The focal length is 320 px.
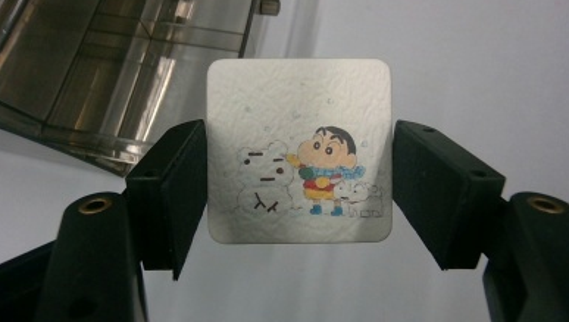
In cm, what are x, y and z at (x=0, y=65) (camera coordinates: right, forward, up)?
(-11.0, 12.0, 3.7)

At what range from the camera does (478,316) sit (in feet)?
0.565

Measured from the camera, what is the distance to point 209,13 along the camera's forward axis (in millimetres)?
241

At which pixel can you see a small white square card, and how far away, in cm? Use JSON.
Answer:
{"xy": [299, 150], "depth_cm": 9.5}

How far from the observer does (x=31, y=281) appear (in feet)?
0.200

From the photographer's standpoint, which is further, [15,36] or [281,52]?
[281,52]

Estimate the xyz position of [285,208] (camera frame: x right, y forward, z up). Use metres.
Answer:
(0.000, 0.095, -0.014)

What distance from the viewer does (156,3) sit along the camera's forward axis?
205 millimetres

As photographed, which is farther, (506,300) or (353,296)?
(353,296)

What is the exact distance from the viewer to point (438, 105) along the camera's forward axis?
20.7cm

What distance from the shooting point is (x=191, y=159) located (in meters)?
0.082

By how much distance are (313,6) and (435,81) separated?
103 mm

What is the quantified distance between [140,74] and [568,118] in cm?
26.9

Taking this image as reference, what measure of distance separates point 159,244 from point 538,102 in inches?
9.27

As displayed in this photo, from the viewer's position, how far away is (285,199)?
0.095 metres

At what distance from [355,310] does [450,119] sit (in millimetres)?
130

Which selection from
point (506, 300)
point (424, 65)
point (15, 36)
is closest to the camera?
point (506, 300)

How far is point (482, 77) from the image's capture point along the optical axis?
209 mm
